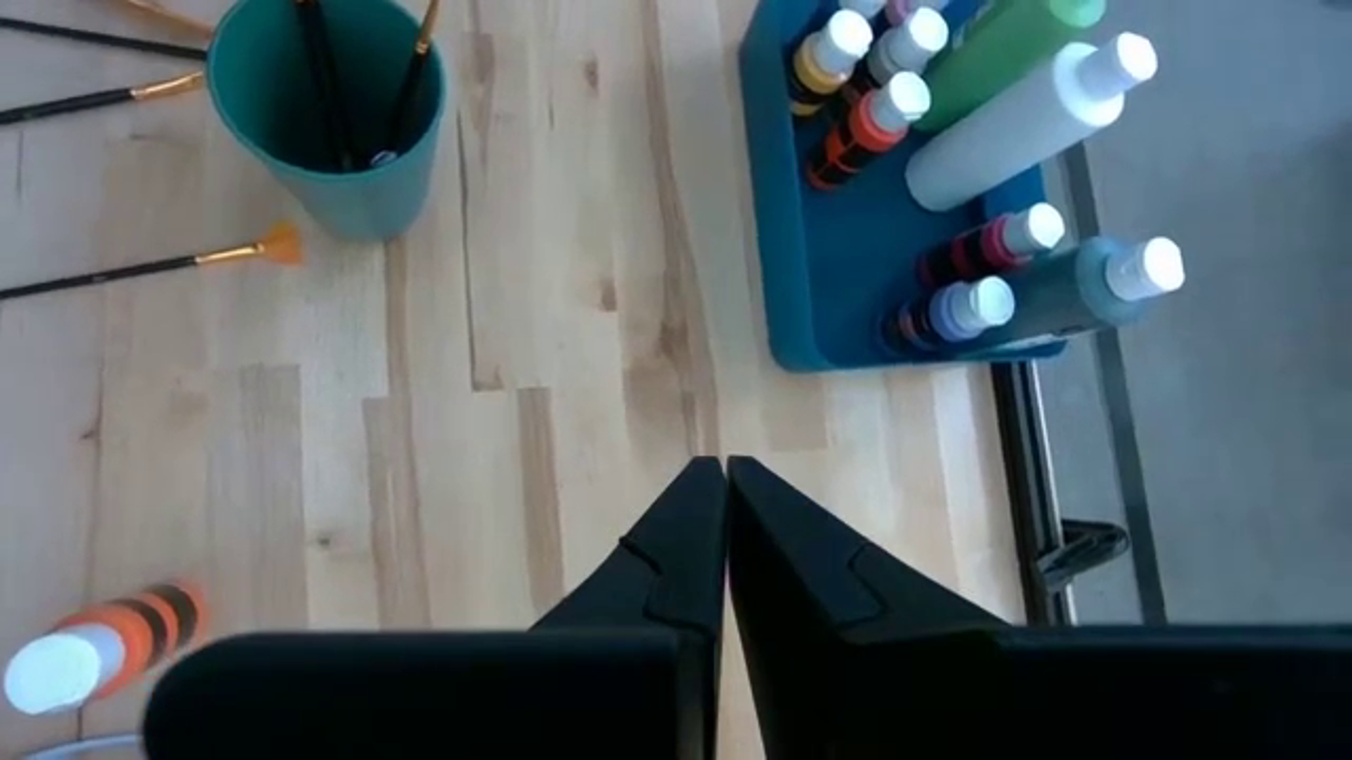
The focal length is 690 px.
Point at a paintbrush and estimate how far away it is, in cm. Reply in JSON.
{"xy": [275, 250], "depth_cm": 36.5}
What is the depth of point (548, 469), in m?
0.393
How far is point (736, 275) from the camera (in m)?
0.445
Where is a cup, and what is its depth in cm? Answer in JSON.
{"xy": [364, 203], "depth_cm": 30.4}
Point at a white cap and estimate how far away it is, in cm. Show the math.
Pixel: (1143, 273)
Opposite edges: (1136, 244), (1153, 296)
Span in the image = √((1153 − 1136)² + (296 − 244)²) = 55 px
Actual span ≈ 2.7 cm
Distance from the camera = focal length × actual span / span in the image = 690 × 2.7 / 55 = 33.9 cm
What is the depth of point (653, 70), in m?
0.449
